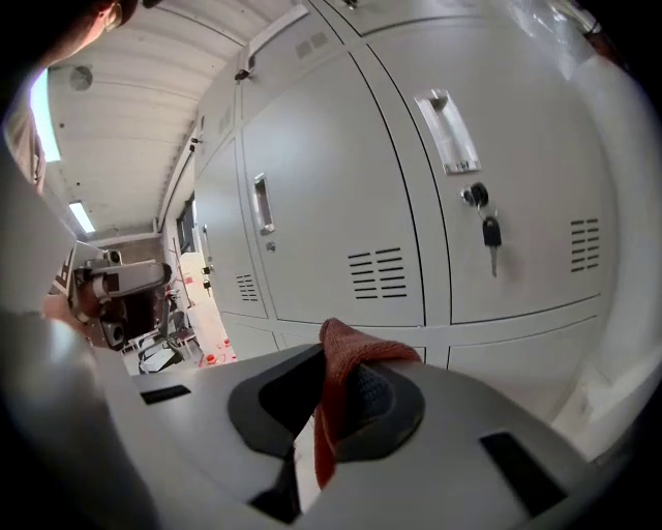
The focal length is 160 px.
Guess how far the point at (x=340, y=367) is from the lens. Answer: around 7.8 cm
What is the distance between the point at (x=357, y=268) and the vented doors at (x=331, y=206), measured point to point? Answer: around 8.9 cm
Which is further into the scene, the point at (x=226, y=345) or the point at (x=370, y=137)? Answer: the point at (x=226, y=345)
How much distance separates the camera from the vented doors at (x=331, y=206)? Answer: around 19.9 cm
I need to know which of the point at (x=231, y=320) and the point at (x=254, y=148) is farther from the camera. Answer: the point at (x=231, y=320)
